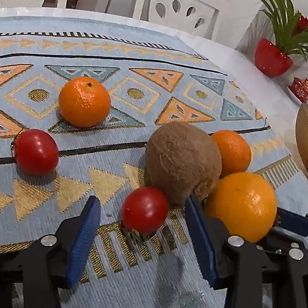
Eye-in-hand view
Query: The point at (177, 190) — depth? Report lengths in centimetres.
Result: 12.9 cm
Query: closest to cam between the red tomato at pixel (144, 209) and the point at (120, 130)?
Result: The red tomato at pixel (144, 209)
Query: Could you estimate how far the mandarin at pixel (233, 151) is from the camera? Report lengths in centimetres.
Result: 17.2 cm
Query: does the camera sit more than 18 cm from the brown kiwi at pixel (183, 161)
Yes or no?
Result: No
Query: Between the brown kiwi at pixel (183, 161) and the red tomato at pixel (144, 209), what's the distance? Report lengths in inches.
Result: 1.4 in
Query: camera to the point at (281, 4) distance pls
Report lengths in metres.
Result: 0.489 m
